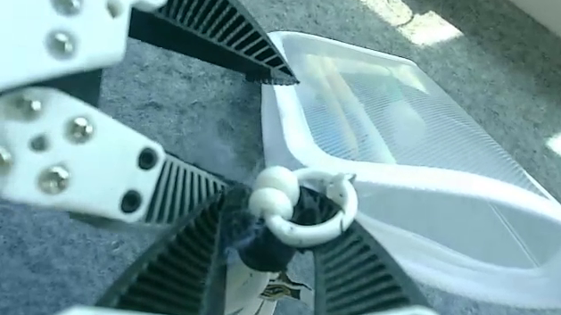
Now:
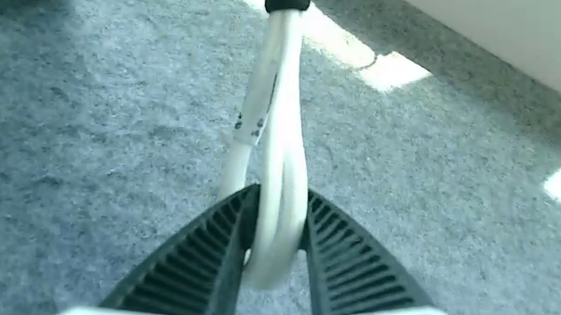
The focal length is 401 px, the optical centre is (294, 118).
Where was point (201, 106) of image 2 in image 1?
hidden
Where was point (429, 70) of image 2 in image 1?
[461, 29]
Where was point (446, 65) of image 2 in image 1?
[479, 25]
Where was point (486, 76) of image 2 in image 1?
[517, 37]
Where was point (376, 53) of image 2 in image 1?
[414, 12]
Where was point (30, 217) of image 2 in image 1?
[144, 128]
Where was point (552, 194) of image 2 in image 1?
[552, 149]
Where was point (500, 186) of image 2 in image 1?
[505, 137]
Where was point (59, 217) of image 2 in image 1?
[162, 130]
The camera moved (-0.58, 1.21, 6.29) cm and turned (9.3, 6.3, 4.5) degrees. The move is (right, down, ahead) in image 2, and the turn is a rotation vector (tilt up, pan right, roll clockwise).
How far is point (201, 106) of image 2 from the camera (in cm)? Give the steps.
In image 1: hidden, so can't triangulate
Estimated depth ≈ 24.3 cm
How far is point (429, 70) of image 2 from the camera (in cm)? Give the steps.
In image 1: (461, 29)
Lens distortion: small
Corrected for the turn = (461, 29) rotated by (-9.3, -6.3, -4.5) degrees = (404, 87)
Disparity in x = 404 − 429 = -25 px
Pixels from centre = 404 − 294 = 110 px
Depth = (focal length × move right − pixels from centre × move ahead) ÷ disparity = (401 × (-0.58) − 110 × 6.29) ÷ (-25) = (-232.58 − 691.9) ÷ (-25) = -924.48 ÷ (-25) = 37.0 cm
